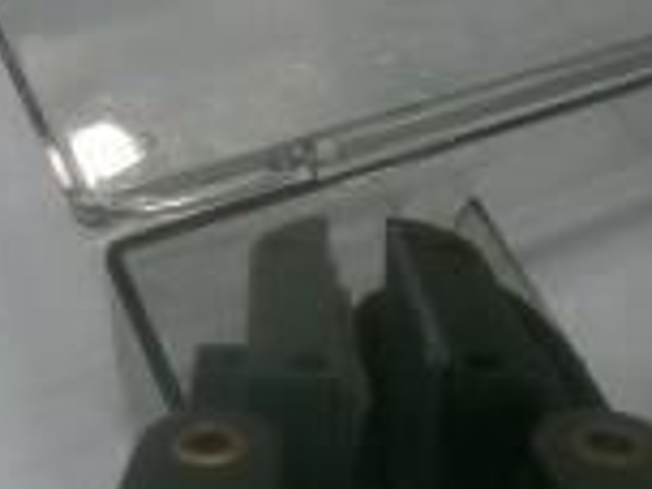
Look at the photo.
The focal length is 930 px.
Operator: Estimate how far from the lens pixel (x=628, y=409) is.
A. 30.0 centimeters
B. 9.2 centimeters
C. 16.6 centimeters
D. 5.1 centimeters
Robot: C
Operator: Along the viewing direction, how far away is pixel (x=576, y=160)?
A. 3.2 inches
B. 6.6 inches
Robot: B
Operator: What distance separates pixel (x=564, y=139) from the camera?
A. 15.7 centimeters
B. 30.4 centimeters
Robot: A
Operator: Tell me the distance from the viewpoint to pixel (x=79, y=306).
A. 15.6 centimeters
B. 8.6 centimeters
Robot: A
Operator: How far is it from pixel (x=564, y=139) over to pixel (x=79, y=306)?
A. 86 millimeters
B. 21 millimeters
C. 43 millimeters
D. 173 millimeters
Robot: A
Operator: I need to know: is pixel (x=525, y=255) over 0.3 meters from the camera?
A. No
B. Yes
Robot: A
